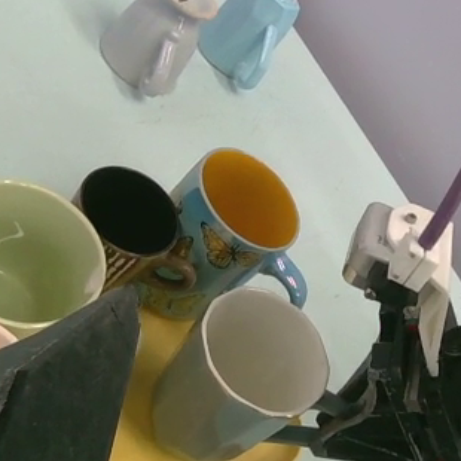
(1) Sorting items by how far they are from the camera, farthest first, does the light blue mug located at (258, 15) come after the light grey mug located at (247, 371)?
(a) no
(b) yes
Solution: (a) no
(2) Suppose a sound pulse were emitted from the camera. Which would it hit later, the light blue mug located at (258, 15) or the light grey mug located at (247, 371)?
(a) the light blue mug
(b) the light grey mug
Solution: (a) the light blue mug
